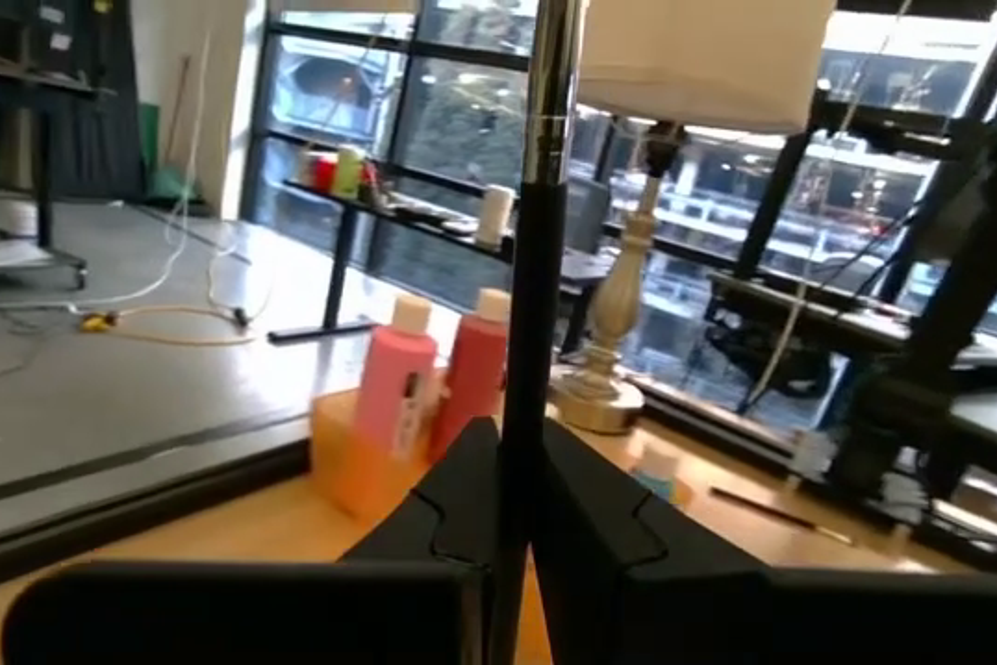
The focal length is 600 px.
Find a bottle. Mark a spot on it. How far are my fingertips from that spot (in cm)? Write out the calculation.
Where the fingertips would meet: pixel (507, 444), depth ≈ 11.0 cm
Bottle: pixel (403, 351), depth ≈ 40.4 cm
Ahead = object depth − fingertip depth = 40.4 − 11.0 = 29.4 cm
Right of the fingertips ≈ -4.3 cm
Down from the fingertips ≈ -1.2 cm
Straight-line distance = √(ahead² + right² + down²) = √(29.4² + (-4.3)² + (-1.2)²) = 29.7 cm
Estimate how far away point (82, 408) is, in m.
2.041
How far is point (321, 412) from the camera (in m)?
0.447
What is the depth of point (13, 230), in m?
3.263
